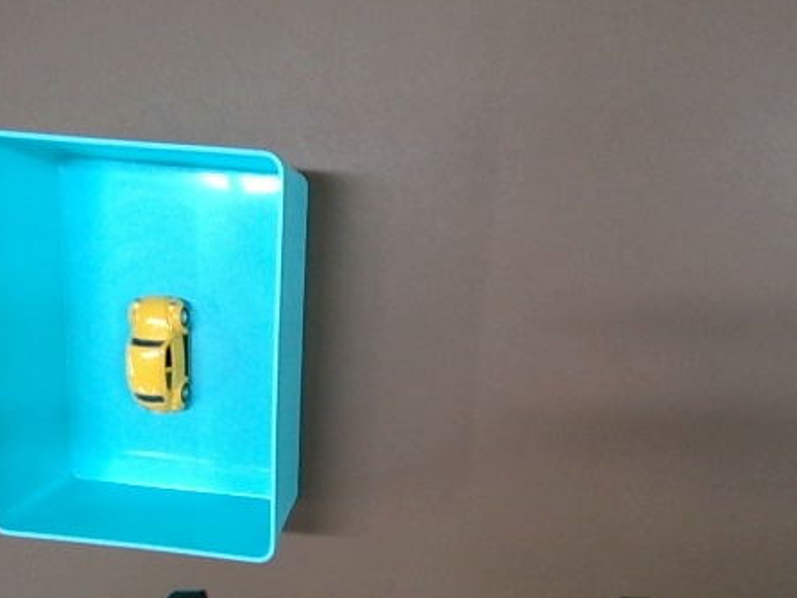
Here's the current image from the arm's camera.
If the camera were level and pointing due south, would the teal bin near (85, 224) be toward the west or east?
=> east
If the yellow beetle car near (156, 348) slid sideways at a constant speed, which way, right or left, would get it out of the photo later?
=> right
